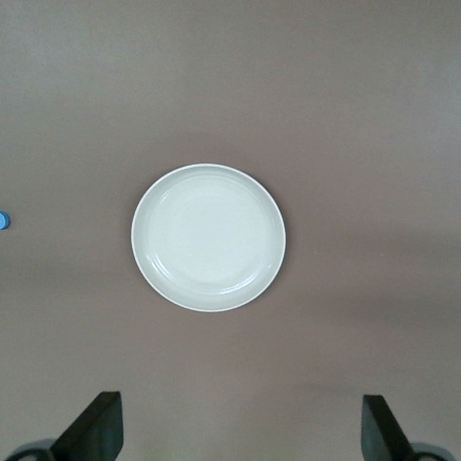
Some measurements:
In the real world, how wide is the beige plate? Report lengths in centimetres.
20.1cm

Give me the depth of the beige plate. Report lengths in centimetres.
55.0cm

